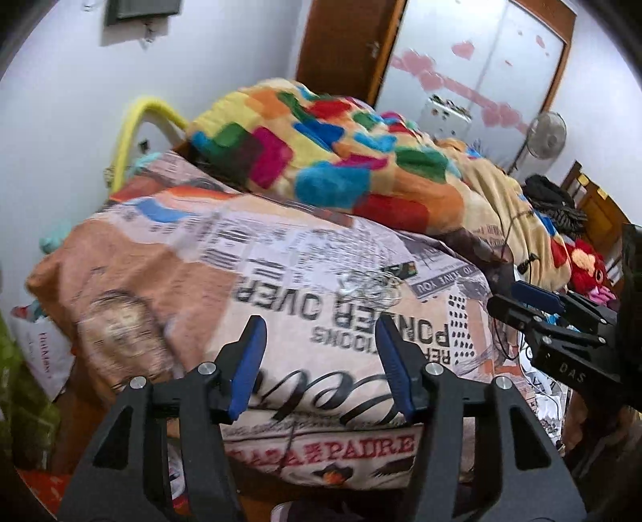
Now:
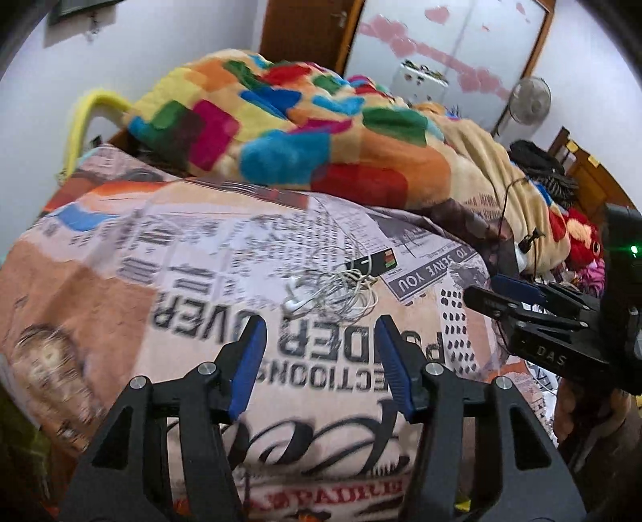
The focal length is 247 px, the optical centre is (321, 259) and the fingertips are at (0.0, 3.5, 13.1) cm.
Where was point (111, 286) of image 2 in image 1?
[195, 268]
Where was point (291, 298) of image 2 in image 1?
[342, 289]
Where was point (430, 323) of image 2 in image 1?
[439, 317]
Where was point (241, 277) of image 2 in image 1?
[306, 271]
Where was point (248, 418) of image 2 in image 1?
[308, 368]
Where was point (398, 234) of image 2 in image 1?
[419, 252]
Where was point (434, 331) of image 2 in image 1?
[442, 323]
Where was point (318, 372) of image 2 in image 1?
[359, 340]
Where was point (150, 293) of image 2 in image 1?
[232, 276]
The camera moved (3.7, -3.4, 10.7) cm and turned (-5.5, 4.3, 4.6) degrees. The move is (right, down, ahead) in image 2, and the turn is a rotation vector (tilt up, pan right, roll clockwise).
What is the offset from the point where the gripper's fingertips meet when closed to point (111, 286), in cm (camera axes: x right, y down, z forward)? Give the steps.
Same point in image 1: (195, 268)
Lens distortion: too large to triangulate
Depth ≈ 21.2 cm
Right of the camera ≈ -25.0 cm
Down from the camera ≈ 3.2 cm
Offset = (right, down, depth) - fingertips = (-25.0, 3.2, 21.2) - (0.0, 3.5, 13.1) = (-25.0, -0.3, 8.1) cm
Between the fingers? no
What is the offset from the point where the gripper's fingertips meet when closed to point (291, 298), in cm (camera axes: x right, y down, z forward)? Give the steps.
Same point in image 1: (342, 289)
Lens distortion: small
Corrected for the turn = (342, 289) rotated by (5.5, -4.3, -4.6) degrees = (325, 264)
Parallax in x = 325 - 291 = 34 px
Pixels from centre = 325 - 321 = 4 px
Depth = (focal length * move right - pixels from centre * move ahead) / parallax = (247 * 3.7 - 4 * 10.7) / 34 = (913.9 - 42.8) / 34 = 871.1 / 34 = 25.6 cm
Right of the camera ≈ -3.2 cm
Down from the camera ≈ 4.2 cm
Offset = (right, down, depth) - fingertips = (-3.2, 4.2, 25.6) - (0.0, 3.5, 13.1) = (-3.2, 0.7, 12.5) cm
Between the fingers? no
